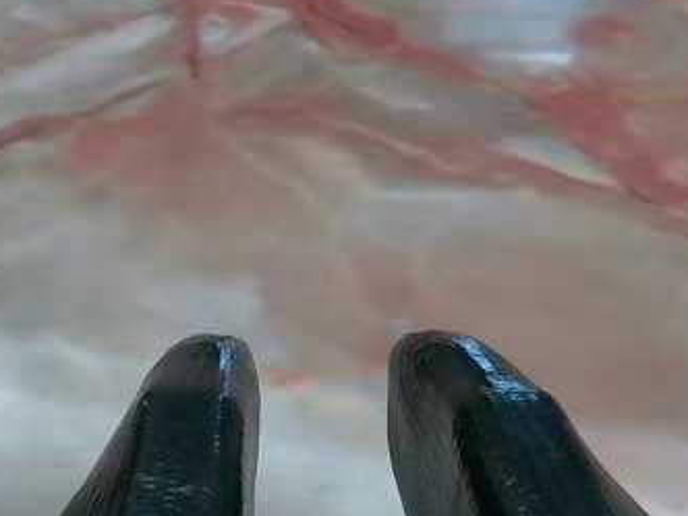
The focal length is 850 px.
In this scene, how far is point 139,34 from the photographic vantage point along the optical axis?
278 mm

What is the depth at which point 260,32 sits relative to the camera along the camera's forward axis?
0.277 meters

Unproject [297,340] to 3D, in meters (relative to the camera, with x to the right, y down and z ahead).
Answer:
(-0.009, 0.016, 0.158)

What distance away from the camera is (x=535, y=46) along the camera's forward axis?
26.9 cm

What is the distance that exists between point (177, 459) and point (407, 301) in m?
0.104

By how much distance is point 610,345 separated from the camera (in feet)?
0.526

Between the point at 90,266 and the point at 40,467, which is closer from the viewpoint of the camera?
the point at 40,467

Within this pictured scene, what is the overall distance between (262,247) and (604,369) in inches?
2.85

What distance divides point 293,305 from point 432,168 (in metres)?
0.061

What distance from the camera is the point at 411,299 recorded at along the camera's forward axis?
0.555 ft

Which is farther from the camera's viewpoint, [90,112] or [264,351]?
[90,112]

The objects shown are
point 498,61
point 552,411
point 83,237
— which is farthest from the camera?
point 498,61

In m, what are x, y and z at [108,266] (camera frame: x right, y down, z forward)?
(-0.050, 0.002, 0.176)

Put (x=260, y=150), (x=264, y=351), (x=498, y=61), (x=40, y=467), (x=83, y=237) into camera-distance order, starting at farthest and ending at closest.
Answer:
(x=498, y=61), (x=260, y=150), (x=83, y=237), (x=264, y=351), (x=40, y=467)

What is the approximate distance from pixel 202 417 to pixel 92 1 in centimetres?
26.3

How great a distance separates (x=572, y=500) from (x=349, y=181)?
144 millimetres

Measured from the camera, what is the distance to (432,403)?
8.4cm

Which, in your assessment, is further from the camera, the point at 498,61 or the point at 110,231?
the point at 498,61

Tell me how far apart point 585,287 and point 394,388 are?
8.1 centimetres

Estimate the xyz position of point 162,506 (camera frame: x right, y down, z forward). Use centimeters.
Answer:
(-1.4, 1.9, 6.3)

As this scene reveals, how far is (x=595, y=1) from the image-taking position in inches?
11.76

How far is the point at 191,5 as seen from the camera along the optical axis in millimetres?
298

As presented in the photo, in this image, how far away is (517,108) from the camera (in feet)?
0.773
